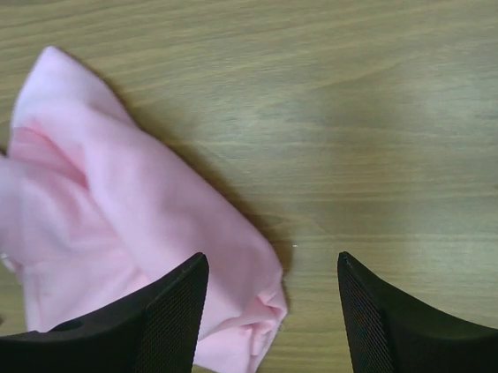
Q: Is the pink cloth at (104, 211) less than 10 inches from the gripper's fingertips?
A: yes
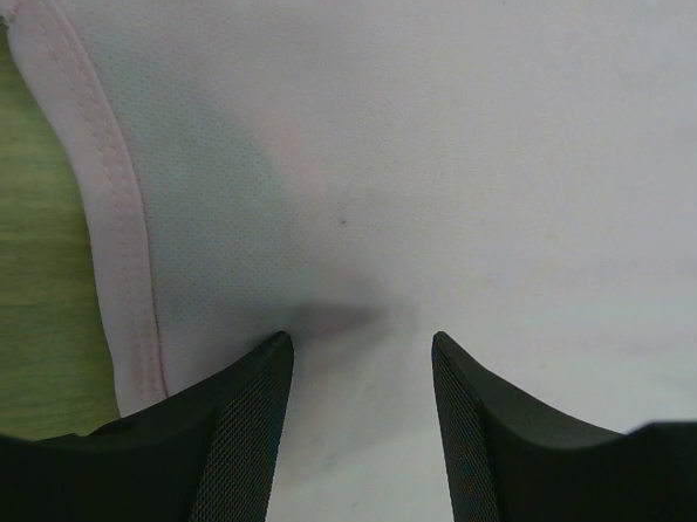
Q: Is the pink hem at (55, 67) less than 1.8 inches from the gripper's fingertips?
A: no
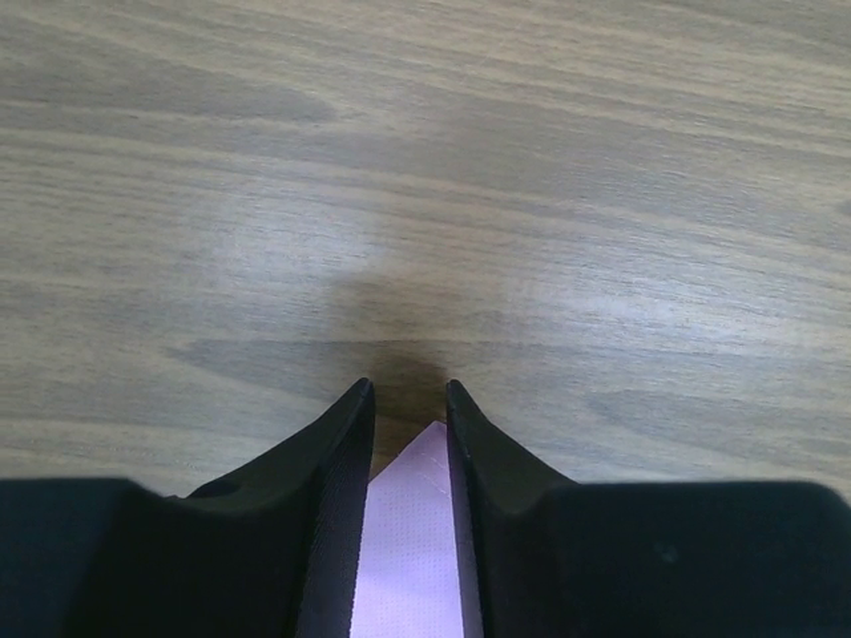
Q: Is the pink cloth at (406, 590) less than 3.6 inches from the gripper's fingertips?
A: yes
